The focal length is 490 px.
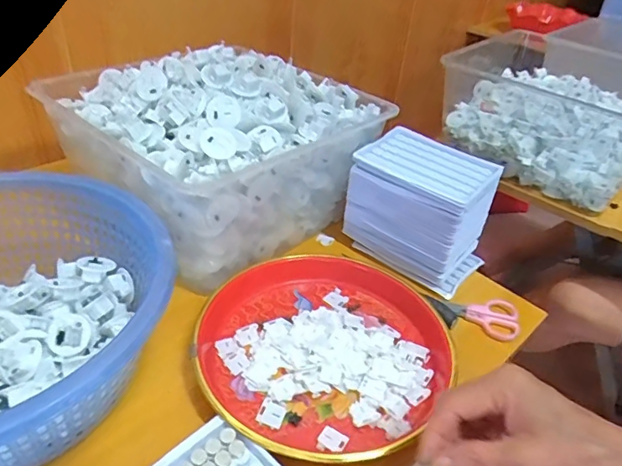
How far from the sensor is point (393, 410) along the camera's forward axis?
0.391m

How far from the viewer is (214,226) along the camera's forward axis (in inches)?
17.02

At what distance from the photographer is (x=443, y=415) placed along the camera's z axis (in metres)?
0.308

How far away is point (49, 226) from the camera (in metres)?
0.462

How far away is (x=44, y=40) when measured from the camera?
635mm

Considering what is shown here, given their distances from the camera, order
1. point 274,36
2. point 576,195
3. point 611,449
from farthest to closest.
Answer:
point 274,36 → point 576,195 → point 611,449

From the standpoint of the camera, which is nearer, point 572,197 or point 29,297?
point 29,297

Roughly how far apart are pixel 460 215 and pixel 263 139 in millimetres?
202

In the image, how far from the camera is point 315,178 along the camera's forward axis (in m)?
0.514

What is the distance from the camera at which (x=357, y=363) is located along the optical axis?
0.421m

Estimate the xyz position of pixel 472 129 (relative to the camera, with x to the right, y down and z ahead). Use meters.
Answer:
(0.243, -0.156, 0.733)

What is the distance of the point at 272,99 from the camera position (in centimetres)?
48.9

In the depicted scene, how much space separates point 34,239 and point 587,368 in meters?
1.201

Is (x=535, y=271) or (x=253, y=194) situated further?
(x=535, y=271)

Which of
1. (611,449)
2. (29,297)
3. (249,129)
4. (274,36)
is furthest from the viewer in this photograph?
(274,36)

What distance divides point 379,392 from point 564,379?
997 millimetres

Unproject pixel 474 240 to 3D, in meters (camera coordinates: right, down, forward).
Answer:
(0.191, 0.008, 0.567)

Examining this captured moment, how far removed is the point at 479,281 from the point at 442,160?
5.89 inches

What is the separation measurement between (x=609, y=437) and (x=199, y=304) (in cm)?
35.3

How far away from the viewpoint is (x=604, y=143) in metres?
0.705

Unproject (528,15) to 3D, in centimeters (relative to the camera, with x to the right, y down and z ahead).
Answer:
(56.6, -56.6, 126.8)

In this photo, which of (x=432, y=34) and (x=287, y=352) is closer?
(x=287, y=352)

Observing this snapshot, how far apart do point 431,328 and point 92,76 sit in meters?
0.463
